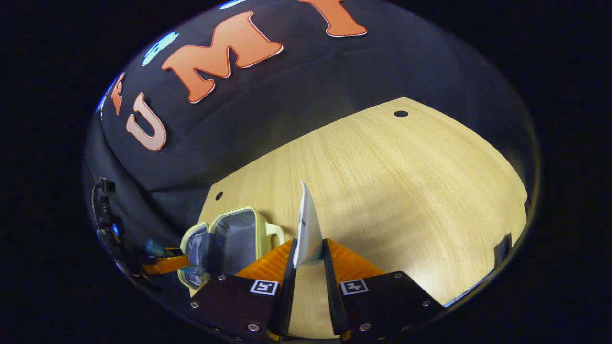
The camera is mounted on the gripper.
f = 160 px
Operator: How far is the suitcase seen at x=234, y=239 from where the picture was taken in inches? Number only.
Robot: 14.9
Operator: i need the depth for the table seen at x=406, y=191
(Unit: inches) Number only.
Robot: 10.9
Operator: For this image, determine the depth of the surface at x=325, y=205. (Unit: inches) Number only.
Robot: 14.0
